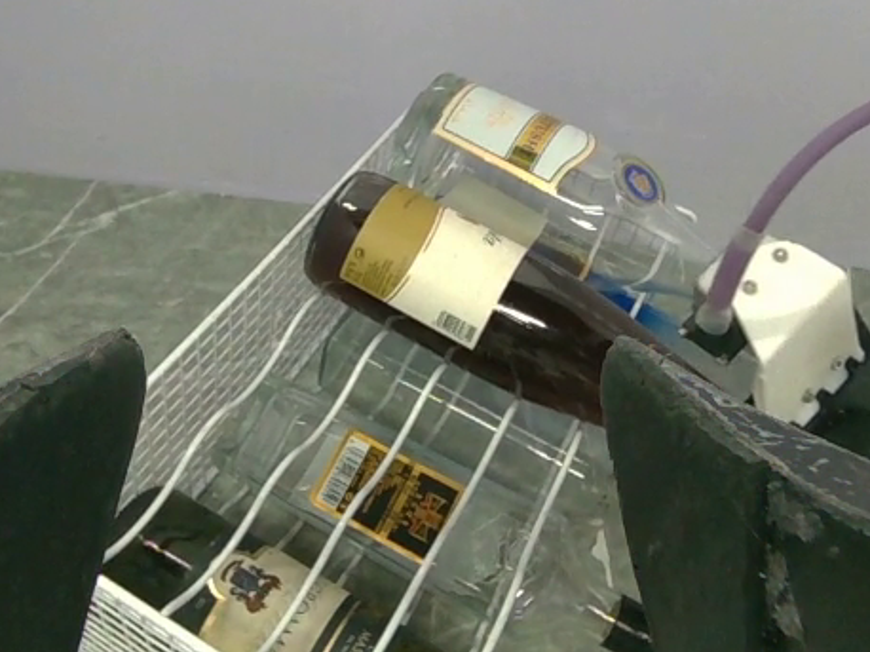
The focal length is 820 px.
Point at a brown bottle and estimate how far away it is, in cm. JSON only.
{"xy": [420, 268], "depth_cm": 43.2}
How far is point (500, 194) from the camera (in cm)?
47.5
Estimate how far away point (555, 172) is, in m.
0.475
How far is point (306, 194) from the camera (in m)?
0.693
